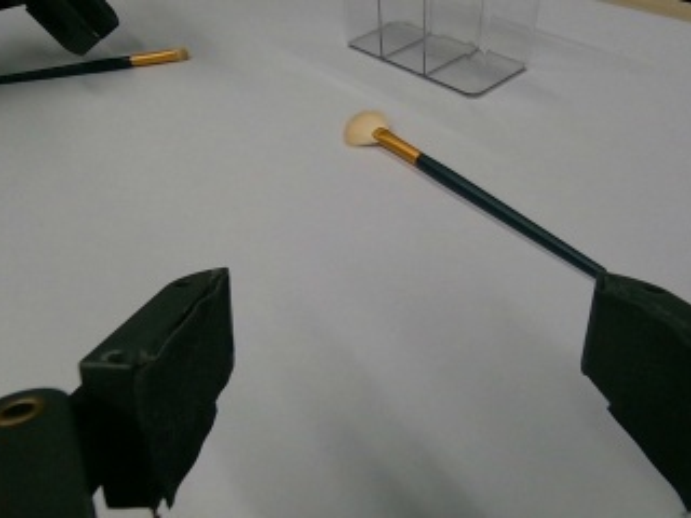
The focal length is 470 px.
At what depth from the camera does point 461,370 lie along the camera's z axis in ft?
0.540

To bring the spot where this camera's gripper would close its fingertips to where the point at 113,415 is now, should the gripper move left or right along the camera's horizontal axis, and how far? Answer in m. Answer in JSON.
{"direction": "left", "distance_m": 0.045}

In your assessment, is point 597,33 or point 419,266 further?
point 597,33

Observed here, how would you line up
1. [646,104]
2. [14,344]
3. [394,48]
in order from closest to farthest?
[14,344] < [646,104] < [394,48]

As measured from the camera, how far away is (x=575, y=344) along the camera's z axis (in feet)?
0.543

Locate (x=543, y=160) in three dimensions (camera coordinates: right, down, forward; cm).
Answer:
(10.2, -5.1, 23.9)

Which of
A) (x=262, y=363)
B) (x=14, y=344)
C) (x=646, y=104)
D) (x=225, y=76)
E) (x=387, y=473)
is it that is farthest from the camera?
(x=225, y=76)

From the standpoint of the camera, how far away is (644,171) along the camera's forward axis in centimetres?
22.5

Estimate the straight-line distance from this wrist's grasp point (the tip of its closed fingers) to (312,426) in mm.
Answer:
71

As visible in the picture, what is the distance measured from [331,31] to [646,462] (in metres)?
0.365

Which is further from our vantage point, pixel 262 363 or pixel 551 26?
pixel 551 26

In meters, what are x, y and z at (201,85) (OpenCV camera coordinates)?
(-0.103, -0.126, 0.342)

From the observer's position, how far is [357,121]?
0.881 feet

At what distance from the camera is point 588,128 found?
0.254m

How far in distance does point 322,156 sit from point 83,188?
137 mm

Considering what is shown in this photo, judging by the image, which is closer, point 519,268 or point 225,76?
point 519,268

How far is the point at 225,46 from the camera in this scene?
386 millimetres

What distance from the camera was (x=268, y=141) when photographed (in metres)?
0.280

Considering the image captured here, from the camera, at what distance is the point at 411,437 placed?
0.151 metres

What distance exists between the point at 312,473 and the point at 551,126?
222 millimetres

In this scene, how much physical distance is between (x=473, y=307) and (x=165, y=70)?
311 mm

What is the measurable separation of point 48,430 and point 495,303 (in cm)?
15.6

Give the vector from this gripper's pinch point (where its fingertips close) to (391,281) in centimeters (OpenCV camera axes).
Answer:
(0.7, 0.3, 8.4)

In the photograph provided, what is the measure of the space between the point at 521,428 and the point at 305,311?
0.090 meters

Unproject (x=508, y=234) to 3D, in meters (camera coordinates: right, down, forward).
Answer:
(0.073, -0.011, 0.207)

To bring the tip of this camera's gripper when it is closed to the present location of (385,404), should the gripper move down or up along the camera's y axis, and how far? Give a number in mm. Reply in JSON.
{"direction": "down", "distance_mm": 43}

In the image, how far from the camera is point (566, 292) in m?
0.181
